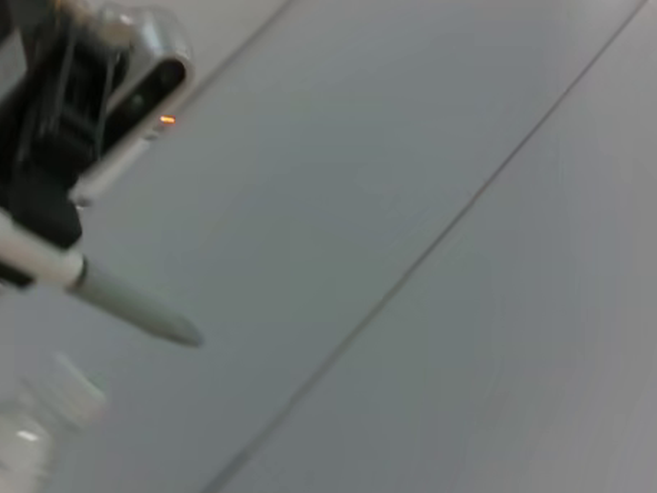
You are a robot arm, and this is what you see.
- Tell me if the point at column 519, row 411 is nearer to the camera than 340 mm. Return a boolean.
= false
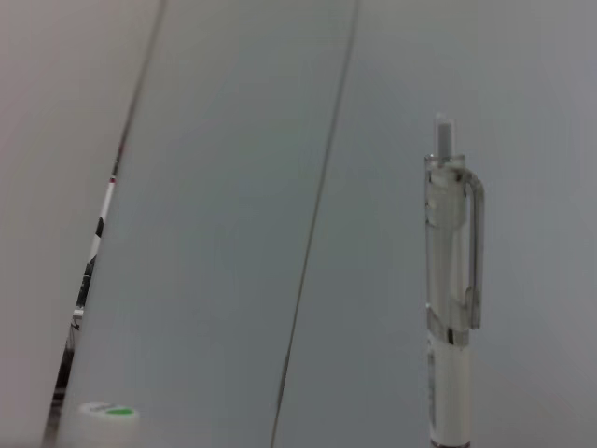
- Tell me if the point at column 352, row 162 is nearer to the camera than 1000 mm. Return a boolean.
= true
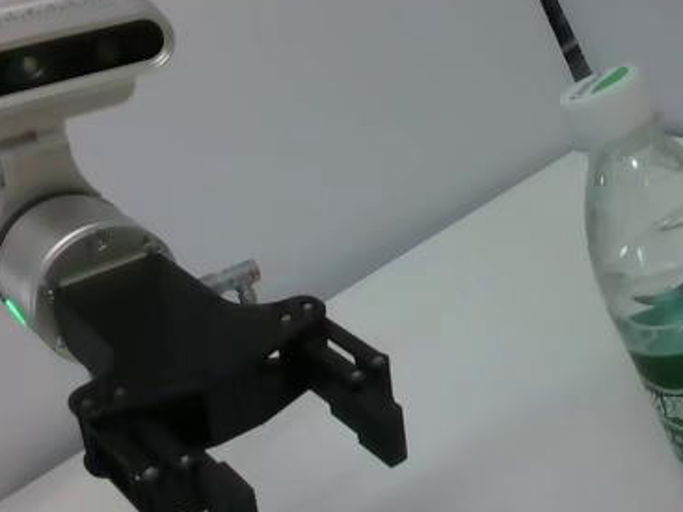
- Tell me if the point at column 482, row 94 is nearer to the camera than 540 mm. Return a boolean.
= false
